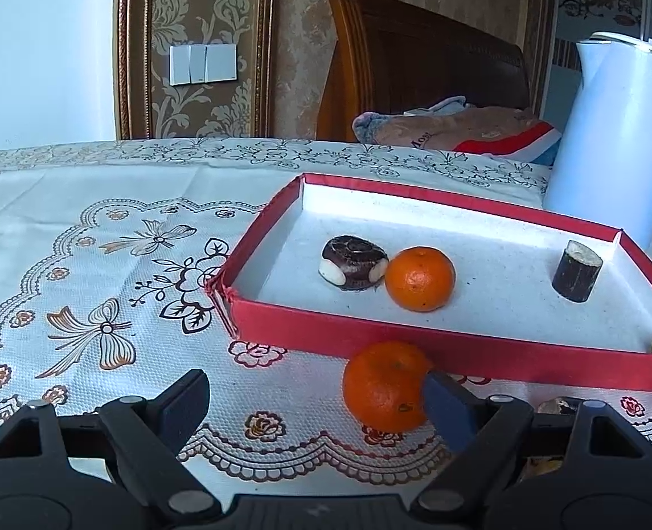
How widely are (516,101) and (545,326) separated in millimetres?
2415

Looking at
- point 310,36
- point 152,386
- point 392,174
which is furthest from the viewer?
point 310,36

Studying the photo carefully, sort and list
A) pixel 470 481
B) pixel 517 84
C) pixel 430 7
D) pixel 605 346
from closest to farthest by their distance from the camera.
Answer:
pixel 470 481 → pixel 605 346 → pixel 430 7 → pixel 517 84

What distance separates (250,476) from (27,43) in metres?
0.883

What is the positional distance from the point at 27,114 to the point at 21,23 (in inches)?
7.68

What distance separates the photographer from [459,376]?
214 mm

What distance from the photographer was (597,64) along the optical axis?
350 mm

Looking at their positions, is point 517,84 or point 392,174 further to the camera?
point 517,84

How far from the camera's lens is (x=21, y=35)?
584 millimetres

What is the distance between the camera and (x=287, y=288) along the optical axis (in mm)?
274

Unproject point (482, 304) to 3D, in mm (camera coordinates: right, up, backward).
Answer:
(106, -26, -276)

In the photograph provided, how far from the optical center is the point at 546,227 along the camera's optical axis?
0.355 metres

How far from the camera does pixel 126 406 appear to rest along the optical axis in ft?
0.291

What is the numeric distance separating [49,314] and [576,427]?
0.273 metres

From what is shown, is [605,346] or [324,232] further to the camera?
[324,232]

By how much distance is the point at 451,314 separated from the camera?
0.263 meters

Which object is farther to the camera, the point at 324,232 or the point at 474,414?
the point at 324,232

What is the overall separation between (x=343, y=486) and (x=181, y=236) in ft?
0.785

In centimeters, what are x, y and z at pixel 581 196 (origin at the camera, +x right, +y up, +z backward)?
(28.1, 7.6, -40.4)

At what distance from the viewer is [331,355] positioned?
219 mm

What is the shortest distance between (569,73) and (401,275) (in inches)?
147.60

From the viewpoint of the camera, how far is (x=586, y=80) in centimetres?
37.2

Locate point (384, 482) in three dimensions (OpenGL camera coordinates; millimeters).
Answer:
(25, -90, -159)
